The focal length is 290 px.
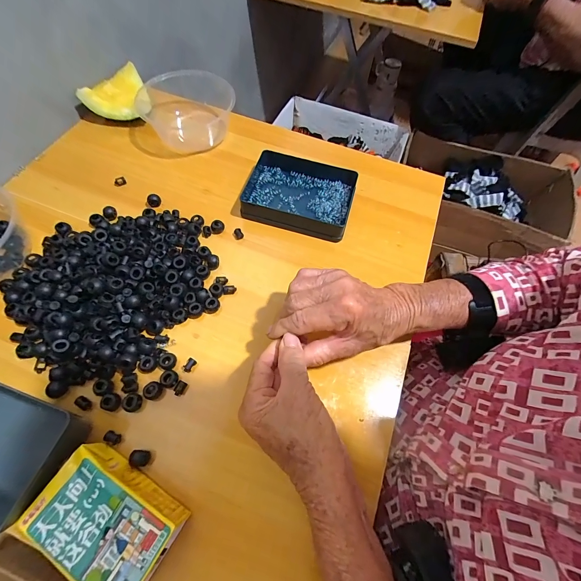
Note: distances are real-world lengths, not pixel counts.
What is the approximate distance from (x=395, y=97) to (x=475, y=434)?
1329 millimetres

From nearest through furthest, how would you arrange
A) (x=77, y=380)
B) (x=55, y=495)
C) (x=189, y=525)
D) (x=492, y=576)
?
(x=492, y=576)
(x=55, y=495)
(x=189, y=525)
(x=77, y=380)

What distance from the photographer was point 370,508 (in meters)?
0.257

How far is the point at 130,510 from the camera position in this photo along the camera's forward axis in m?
0.222

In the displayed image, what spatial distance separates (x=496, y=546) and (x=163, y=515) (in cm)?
23.5

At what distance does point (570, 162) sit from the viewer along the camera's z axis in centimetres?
89.6

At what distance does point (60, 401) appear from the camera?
29.0 cm

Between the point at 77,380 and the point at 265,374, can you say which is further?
the point at 77,380

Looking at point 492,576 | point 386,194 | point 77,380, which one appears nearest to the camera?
point 492,576

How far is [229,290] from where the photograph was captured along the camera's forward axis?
1.161 ft

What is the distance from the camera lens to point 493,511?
191mm

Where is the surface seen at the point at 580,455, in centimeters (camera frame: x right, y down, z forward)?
(16.8, 9.6, 16.7)

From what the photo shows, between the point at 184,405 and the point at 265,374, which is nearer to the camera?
the point at 265,374

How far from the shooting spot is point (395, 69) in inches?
42.91

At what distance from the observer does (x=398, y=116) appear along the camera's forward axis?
4.123ft

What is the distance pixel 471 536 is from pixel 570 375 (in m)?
0.134

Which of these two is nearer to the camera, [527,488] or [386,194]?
[527,488]

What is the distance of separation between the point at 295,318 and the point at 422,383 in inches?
7.69

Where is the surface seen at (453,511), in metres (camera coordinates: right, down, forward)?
(0.126, 0.171, 0.223)

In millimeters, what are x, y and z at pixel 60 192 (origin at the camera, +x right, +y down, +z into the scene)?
(-333, -141, 417)

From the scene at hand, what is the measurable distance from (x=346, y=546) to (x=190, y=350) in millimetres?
224

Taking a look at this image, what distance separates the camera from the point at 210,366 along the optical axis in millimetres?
316

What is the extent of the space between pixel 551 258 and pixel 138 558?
456 millimetres
